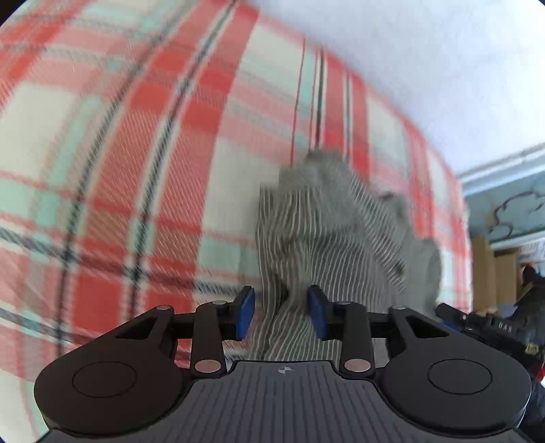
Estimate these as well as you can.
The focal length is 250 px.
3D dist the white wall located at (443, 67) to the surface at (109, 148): 53.5 centimetres
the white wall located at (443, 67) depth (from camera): 33.8 centimetres
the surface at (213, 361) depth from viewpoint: 6.2 centimetres
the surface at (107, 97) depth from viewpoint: 13.9 centimetres
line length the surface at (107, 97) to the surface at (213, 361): 19.3 centimetres
